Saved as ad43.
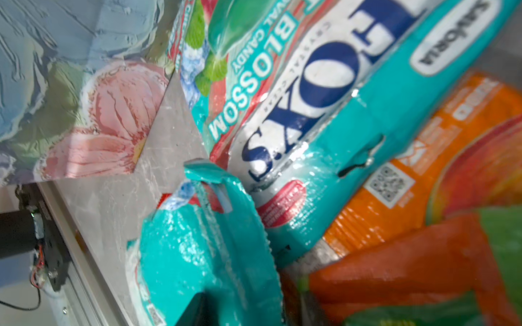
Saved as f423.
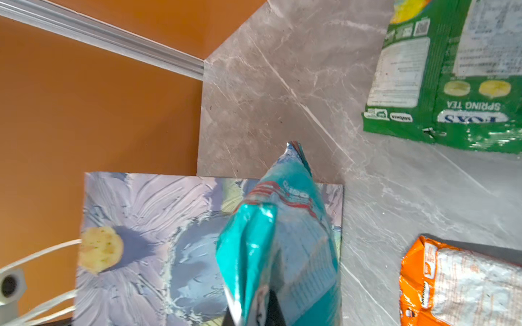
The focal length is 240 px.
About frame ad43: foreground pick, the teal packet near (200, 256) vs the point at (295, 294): the teal packet near (200, 256)
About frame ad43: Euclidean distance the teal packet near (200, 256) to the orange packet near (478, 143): 0.093 metres
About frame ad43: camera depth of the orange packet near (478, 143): 0.077 metres
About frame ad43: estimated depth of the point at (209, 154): 0.127 metres
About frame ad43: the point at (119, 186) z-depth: 0.247 metres
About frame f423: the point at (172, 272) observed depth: 0.177 metres
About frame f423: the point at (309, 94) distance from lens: 0.382 metres
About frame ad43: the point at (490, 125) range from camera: 0.077 metres
